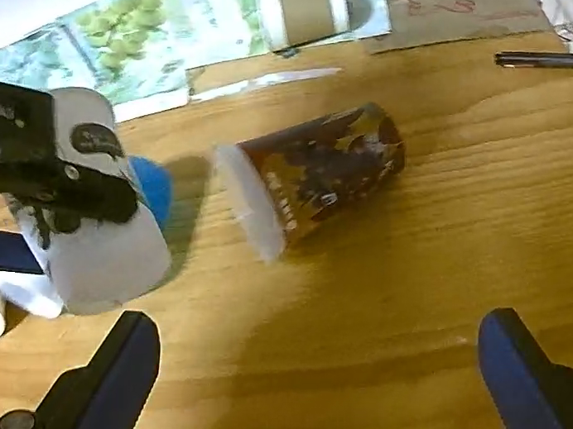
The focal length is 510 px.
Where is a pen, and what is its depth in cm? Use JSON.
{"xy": [558, 60], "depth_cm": 39.7}
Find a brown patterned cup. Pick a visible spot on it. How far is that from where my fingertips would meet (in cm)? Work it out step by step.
Where the fingertips would meet: at (325, 321), depth ≈ 12.9 cm
Brown patterned cup: at (314, 169), depth ≈ 30.9 cm
Ahead = object depth − fingertip depth = 30.9 − 12.9 = 18.0 cm
Right of the fingertips ≈ -0.5 cm
Down from the fingertips ≈ -4.4 cm
Total distance = √(ahead² + right² + down²) = √(18.0² + (-0.5)² + (-4.4)²) = 18.5 cm
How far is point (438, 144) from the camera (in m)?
0.38
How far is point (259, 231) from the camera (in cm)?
36.0
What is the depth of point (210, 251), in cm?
36.8
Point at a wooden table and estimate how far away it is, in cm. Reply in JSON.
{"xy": [397, 259], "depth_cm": 32.5}
